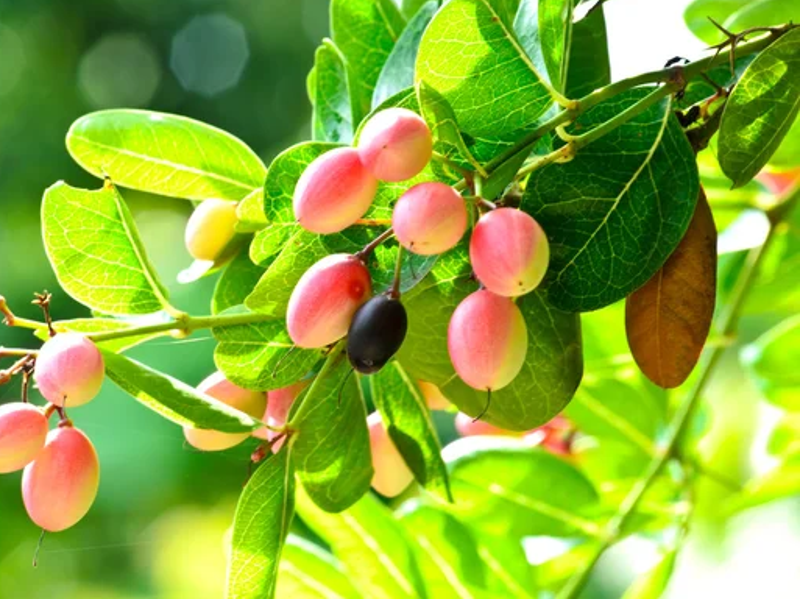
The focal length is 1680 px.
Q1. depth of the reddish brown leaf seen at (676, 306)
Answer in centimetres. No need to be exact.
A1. 33 cm.

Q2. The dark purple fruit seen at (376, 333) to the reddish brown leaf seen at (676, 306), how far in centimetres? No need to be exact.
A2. 7 cm.

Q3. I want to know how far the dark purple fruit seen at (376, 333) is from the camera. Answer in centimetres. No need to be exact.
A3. 29 cm.

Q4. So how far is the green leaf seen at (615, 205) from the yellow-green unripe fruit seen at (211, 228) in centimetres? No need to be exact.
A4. 10 cm.

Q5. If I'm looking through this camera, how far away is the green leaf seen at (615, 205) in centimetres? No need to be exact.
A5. 31 cm.

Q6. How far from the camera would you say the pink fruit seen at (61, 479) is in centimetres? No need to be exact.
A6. 32 cm.

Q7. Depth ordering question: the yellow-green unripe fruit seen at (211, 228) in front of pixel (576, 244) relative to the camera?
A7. No.

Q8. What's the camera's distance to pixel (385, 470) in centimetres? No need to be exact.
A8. 38 cm.

